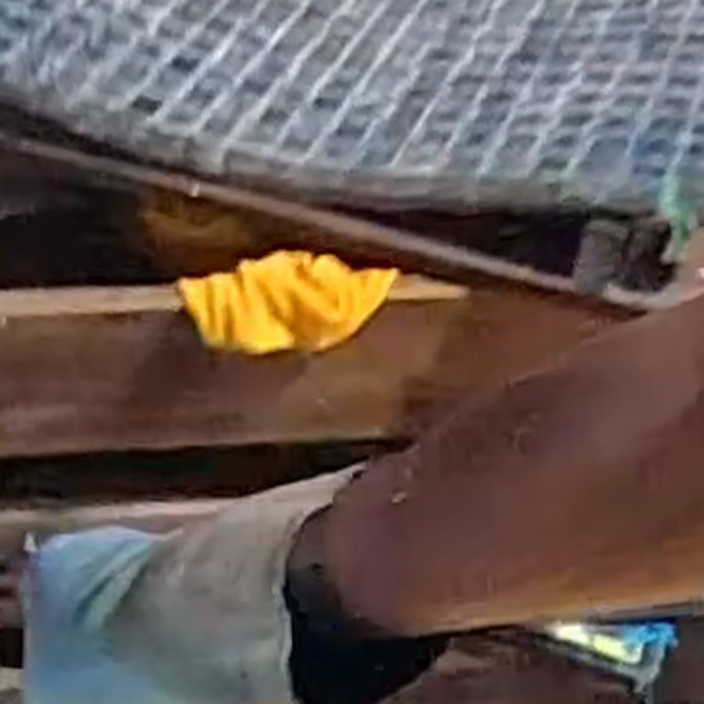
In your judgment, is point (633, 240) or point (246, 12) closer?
point (633, 240)

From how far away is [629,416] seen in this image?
1.503ft

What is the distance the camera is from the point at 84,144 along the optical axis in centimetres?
73.2

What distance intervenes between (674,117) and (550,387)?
27.7 cm

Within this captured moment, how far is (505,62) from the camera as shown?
2.542ft

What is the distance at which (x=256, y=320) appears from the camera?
676 mm

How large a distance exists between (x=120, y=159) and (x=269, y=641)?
0.319 m

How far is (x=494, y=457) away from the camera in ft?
1.576

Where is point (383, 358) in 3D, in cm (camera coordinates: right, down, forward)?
(1.6, 0.3, 70.3)

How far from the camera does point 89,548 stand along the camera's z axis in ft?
2.038

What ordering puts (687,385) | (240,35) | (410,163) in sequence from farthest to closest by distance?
(240,35) → (410,163) → (687,385)

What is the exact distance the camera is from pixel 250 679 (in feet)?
1.684

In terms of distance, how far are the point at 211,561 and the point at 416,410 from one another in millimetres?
230

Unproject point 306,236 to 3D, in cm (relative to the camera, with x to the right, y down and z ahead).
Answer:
(-2.3, -5.8, 70.6)

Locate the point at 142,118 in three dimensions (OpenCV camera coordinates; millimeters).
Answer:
(-111, -123, 736)

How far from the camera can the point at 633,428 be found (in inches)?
18.04

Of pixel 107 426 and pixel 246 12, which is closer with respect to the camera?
pixel 107 426

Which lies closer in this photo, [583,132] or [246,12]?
[583,132]

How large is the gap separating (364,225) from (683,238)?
0.497 feet

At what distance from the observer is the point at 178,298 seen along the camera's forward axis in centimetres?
67.5

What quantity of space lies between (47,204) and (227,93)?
12.6 centimetres

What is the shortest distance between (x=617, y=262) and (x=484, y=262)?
0.064m

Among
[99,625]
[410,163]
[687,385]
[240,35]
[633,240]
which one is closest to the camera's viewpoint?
[687,385]
